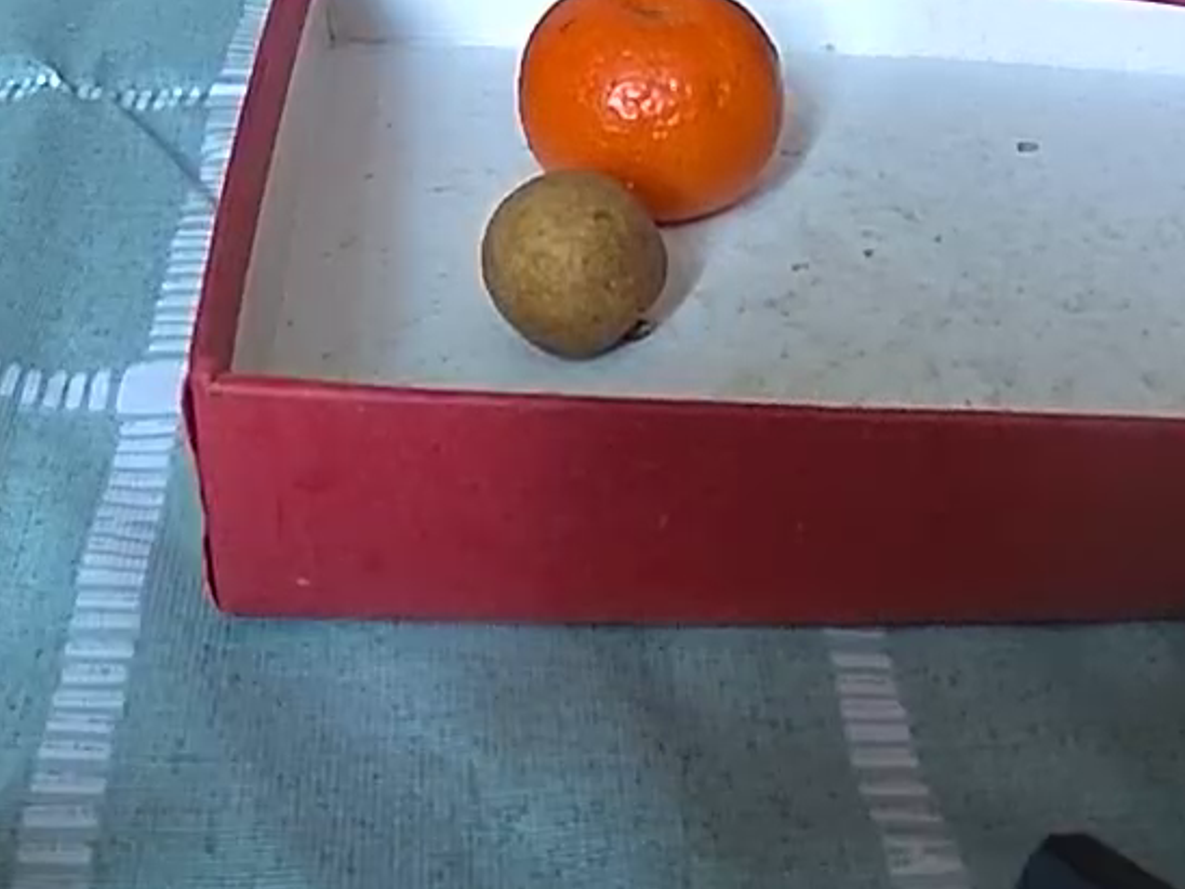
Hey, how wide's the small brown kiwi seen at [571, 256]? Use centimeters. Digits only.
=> 2.5
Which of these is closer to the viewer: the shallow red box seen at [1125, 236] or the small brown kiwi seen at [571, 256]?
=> small brown kiwi
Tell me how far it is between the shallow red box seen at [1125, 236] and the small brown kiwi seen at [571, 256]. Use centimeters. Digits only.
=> 11.8
